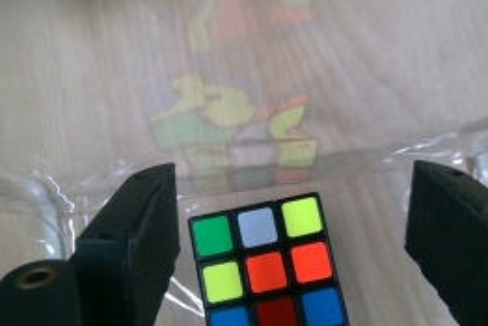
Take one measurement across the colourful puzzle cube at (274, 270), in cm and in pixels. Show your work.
Physical span ≈ 5.3 cm
Endpoints: (202, 286), (332, 259)
Span in the image = sqrt((332 - 202)^2 + (286 - 259)^2) = 133 px
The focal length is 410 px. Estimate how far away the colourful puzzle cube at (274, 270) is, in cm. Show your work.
Distance from the camera = focal length * physical span / span in the image = 410 * 5.3 / 133 = 16.3 cm
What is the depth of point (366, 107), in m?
0.229
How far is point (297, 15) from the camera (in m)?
0.237
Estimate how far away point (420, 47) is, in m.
0.233
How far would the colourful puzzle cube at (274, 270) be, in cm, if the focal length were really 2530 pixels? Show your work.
Distance from the camera = focal length * physical span / span in the image = 2530 * 5.3 / 133 = 100.8 cm
